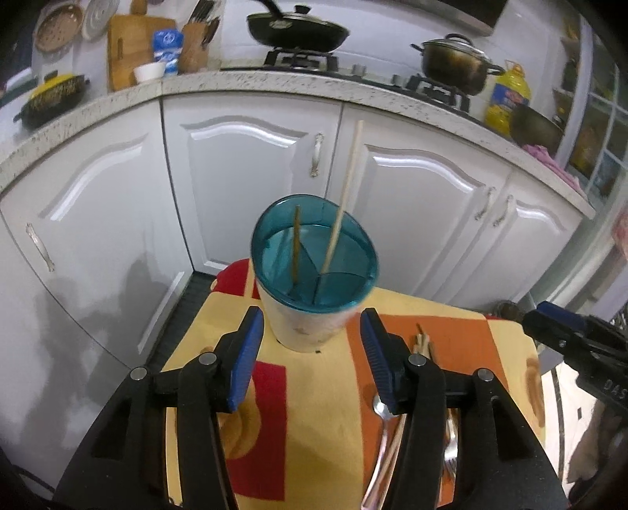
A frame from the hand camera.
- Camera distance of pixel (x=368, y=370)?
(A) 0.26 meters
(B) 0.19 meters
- (A) 0.26 meters
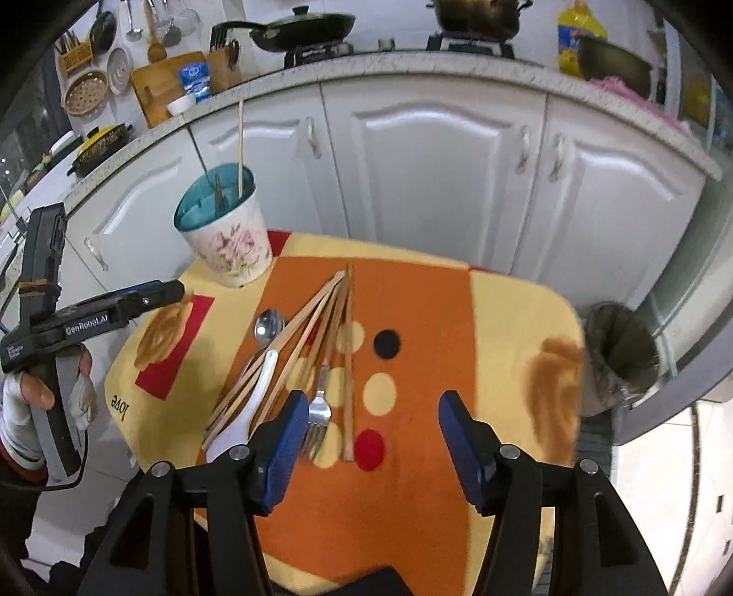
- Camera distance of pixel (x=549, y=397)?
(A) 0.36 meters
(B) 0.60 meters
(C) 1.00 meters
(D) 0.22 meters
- (D) 0.22 meters
